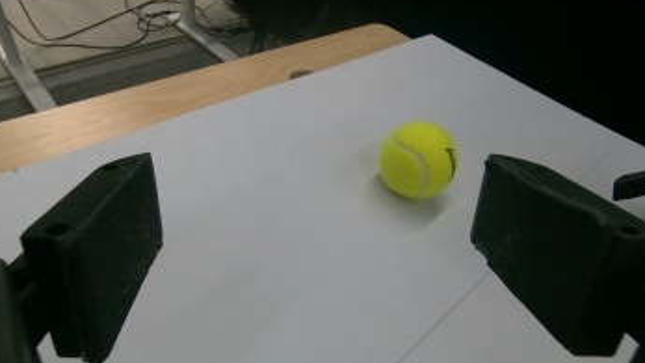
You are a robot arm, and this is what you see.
For the tennis ball at (419, 155), the width is 6.3cm.
By my estimate, the tennis ball at (419, 155) is 32.5cm from the camera.
